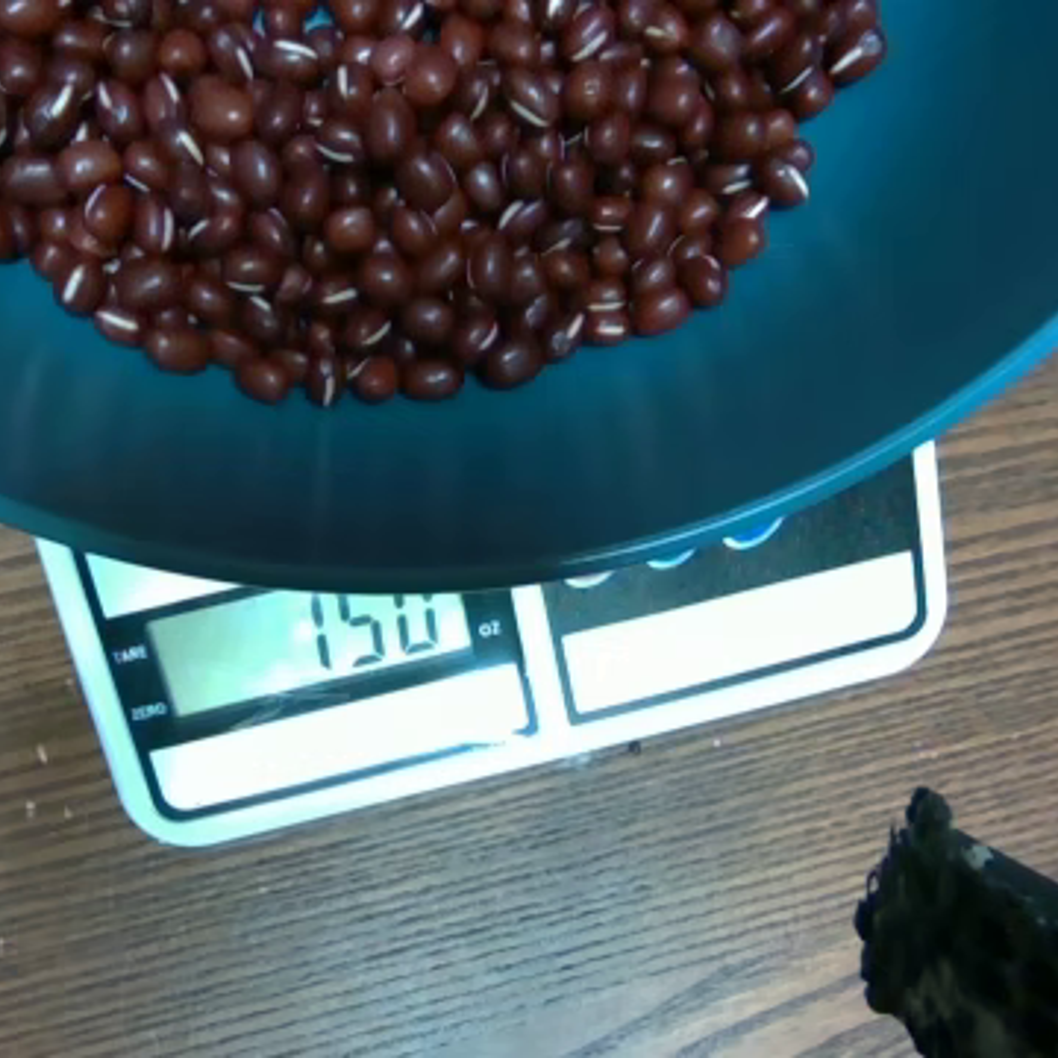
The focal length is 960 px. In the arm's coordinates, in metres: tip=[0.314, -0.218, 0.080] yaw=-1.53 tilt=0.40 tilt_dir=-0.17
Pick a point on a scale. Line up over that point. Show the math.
Scale: at (736, 601)
Going straight down, the gripper lands at: (403, 699)
Offset right in the image ≈ 0.059 m
Offset up in the image ≈ 0.018 m
Image right, in the arm's axes = (cos(yaw), sin(yaw)) = (cos(-1.53), sin(-1.53)) = (0.041, -0.999)
Image up, in the arm's axes = (-sin(yaw), cos(yaw)) = (0.999, 0.041)
Move = offset right * image right + offset up * image up = 0.059 * (0.041, -0.999) + 0.018 * (0.999, 0.041) = (0.020, -0.058) m
New position = tip + move = (0.314, -0.218) + (0.020, -0.058) = (0.334, -0.276) m
Length of the move = sqrt(0.020^2 + (-0.058)^2) = 0.061 m
Lined up to begin with (within 0.02 m)? 0.061 >= 0.02, so no
